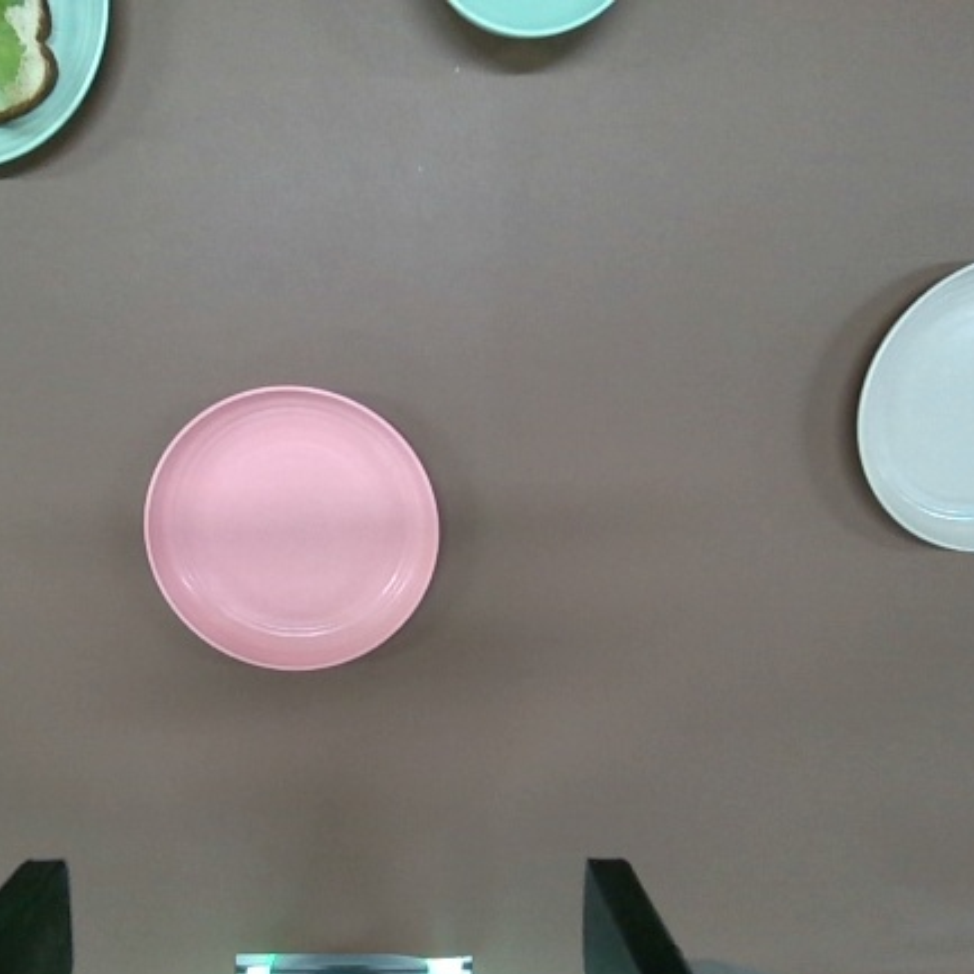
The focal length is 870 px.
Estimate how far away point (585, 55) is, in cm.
52.6
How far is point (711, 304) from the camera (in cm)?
56.6
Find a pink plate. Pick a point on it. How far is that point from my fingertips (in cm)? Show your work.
Where the fingertips would meet: pixel (330, 879), depth ≈ 16.4 cm
Pink plate: pixel (291, 522), depth ≈ 60.5 cm
Forward = object depth - fingertip depth = 60.5 - 16.4 = 44.1 cm
Right of the fingertips ≈ -5.5 cm
Down from the fingertips ≈ -8.1 cm
Straight-line distance = √(forward² + right² + down²) = √(44.1² + (-5.5)² + (-8.1)²) = 45.2 cm
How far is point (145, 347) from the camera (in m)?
0.576
